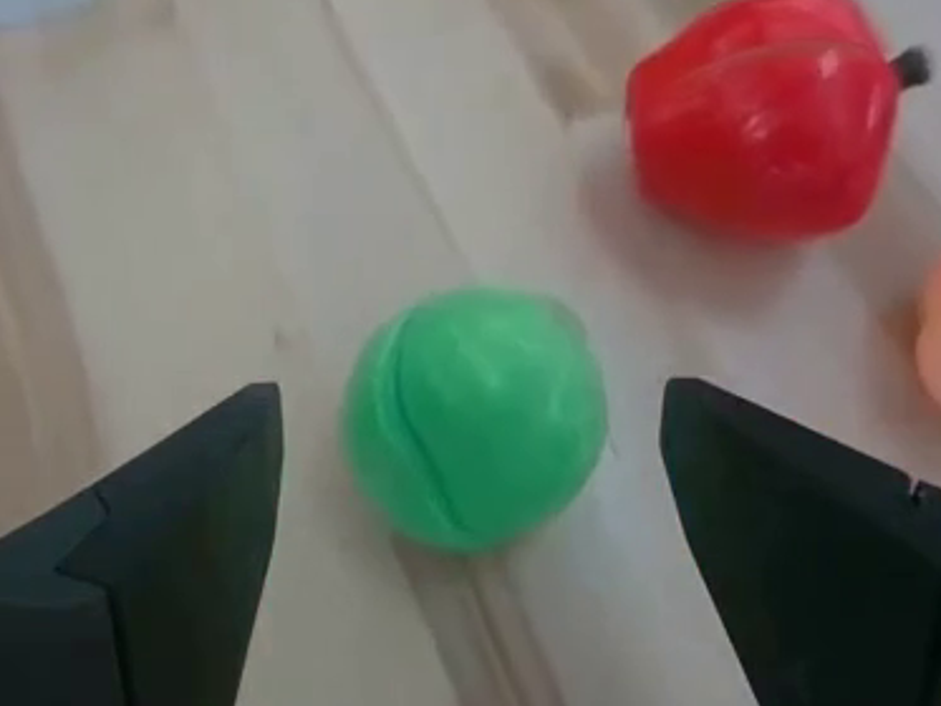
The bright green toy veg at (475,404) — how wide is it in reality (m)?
0.052
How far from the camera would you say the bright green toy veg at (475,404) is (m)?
0.150
